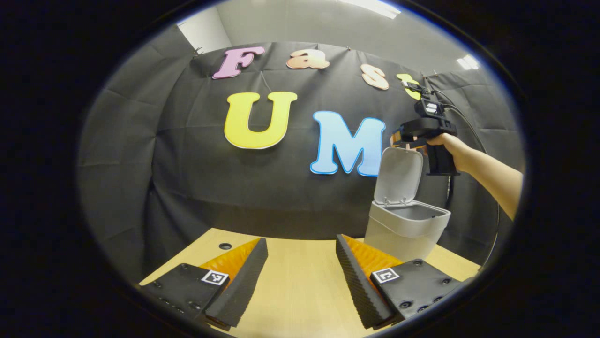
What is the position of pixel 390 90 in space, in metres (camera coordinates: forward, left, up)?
(0.592, -0.509, 0.516)

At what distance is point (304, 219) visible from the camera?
24.94 inches

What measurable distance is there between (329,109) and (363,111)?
169mm

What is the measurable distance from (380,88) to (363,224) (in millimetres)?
811

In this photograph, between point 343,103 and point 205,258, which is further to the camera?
point 343,103

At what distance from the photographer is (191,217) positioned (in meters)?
0.599

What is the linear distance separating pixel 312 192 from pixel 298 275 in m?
0.378

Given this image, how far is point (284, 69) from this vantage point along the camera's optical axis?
55.5 centimetres

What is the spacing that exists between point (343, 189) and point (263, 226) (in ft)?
1.324

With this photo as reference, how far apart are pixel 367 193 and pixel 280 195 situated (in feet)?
1.302

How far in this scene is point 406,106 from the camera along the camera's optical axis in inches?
23.85

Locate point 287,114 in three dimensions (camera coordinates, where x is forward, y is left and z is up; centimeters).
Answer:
(57.4, 4.5, 27.0)

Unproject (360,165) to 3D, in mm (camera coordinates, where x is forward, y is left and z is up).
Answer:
(600, -263, 38)

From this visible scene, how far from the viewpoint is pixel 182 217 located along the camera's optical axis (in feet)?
1.949

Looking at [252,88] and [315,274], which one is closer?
[315,274]

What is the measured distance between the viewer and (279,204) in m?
0.616

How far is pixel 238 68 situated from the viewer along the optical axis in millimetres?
547

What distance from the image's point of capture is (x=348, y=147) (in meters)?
0.585

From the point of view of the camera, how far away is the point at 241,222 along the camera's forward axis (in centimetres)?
61.6

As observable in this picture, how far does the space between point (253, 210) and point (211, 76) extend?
81.6 cm

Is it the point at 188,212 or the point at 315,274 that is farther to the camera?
the point at 188,212
